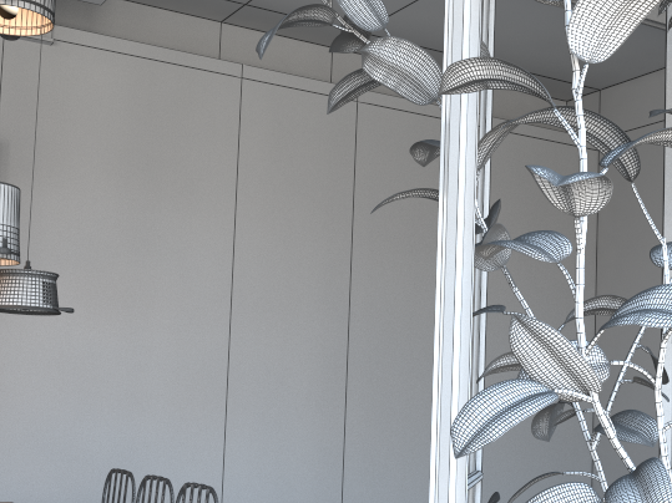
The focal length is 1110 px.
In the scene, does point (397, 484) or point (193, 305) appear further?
point (397, 484)

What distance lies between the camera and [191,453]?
7.82 meters

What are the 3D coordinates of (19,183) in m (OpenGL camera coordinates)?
(-2.10, 0.45, -7.46)

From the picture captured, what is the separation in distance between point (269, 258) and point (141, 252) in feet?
3.27

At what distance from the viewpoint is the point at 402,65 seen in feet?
6.03

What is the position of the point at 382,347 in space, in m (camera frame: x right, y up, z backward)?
(0.36, -0.76, -8.69)

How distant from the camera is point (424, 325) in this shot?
8896 mm

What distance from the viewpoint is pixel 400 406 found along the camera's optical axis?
8.71 meters

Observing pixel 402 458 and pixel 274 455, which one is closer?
pixel 274 455

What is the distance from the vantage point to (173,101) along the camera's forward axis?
8.07m

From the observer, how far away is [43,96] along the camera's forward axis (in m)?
7.61

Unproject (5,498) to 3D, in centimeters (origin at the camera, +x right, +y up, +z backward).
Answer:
(-215, -161, -717)

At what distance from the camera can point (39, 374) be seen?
7373mm

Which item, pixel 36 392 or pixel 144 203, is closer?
pixel 36 392

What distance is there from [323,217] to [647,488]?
747 cm

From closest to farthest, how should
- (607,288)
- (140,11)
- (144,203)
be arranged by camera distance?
(144,203), (140,11), (607,288)

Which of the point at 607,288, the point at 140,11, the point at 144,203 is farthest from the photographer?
the point at 607,288

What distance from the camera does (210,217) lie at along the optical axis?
810 centimetres

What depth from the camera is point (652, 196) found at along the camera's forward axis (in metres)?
9.35

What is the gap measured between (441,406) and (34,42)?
6.68 m

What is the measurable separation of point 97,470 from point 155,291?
4.25 feet

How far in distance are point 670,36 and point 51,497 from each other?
5.82 metres

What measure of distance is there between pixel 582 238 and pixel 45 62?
6969mm
